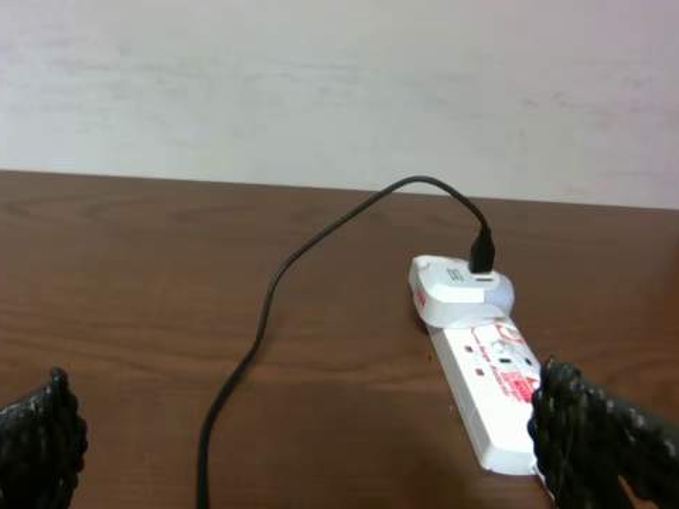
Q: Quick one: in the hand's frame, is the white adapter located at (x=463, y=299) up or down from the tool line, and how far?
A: 9.7 cm down.
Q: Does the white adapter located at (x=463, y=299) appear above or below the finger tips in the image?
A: Above.
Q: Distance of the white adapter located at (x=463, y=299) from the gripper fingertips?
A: About 26.4 cm.
